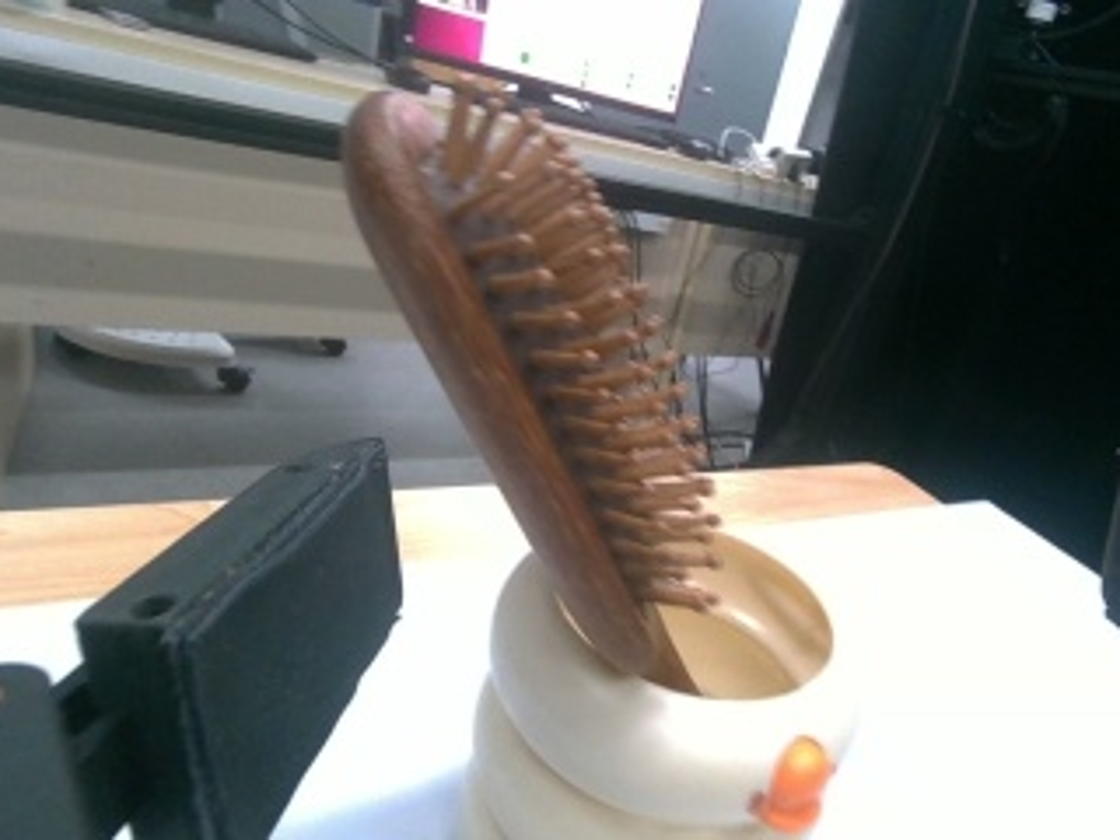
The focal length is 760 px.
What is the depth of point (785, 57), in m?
4.395
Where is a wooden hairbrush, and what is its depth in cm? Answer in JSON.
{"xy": [484, 218], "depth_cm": 12.1}
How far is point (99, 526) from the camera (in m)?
0.341
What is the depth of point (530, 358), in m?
0.128
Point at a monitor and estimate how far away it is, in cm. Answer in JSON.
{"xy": [600, 50], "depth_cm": 162.4}
